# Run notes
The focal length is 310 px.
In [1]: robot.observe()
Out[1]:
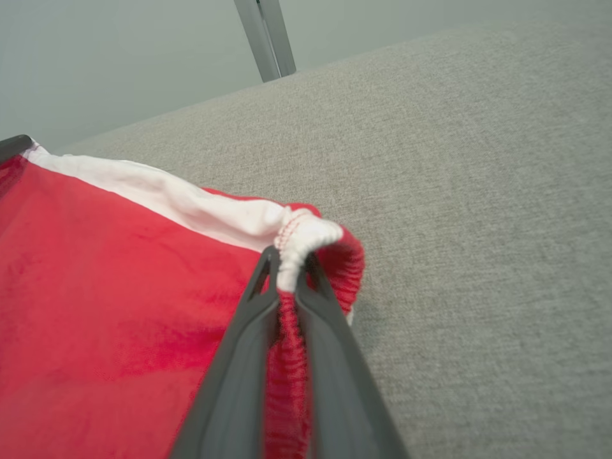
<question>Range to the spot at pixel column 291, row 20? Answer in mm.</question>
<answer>Around 530 mm.</answer>
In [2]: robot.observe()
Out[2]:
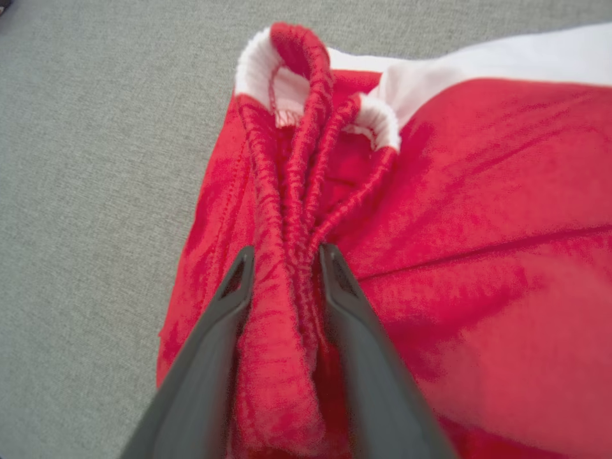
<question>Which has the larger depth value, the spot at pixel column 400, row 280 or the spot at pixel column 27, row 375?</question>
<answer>The spot at pixel column 27, row 375.</answer>
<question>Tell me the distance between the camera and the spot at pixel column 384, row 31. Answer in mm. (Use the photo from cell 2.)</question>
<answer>Around 154 mm.</answer>
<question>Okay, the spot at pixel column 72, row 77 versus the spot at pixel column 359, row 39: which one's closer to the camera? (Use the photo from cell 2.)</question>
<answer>The spot at pixel column 359, row 39.</answer>
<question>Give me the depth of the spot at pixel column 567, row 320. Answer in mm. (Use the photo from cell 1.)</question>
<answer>Around 103 mm.</answer>
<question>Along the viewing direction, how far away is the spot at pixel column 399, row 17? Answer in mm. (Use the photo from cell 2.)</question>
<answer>Around 156 mm.</answer>
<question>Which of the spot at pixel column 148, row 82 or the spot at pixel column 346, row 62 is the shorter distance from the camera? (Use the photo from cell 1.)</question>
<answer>The spot at pixel column 346, row 62.</answer>
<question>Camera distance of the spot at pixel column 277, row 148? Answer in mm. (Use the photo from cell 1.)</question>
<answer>Around 200 mm.</answer>
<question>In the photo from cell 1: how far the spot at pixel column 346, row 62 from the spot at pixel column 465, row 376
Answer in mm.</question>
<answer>Around 269 mm.</answer>
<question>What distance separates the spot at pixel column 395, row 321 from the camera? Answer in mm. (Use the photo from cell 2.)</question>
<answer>Around 107 mm.</answer>
